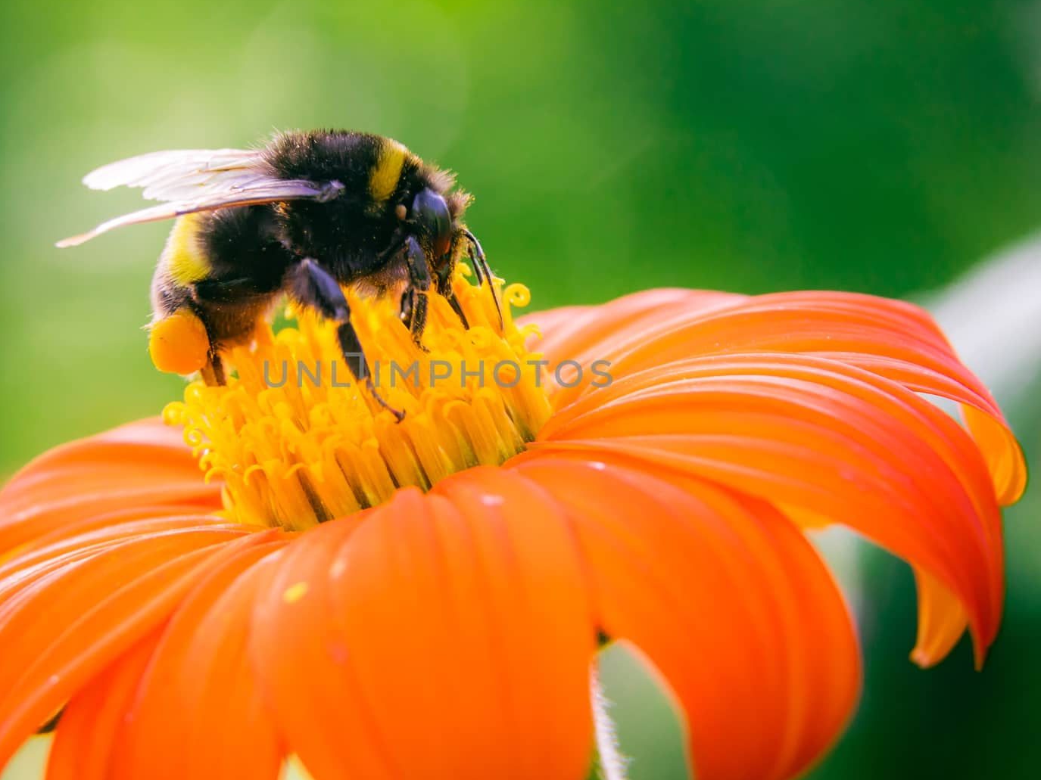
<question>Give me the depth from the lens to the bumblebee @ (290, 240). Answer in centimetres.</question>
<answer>About 7.2 centimetres</answer>
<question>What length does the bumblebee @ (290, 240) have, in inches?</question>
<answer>About 0.7 inches</answer>
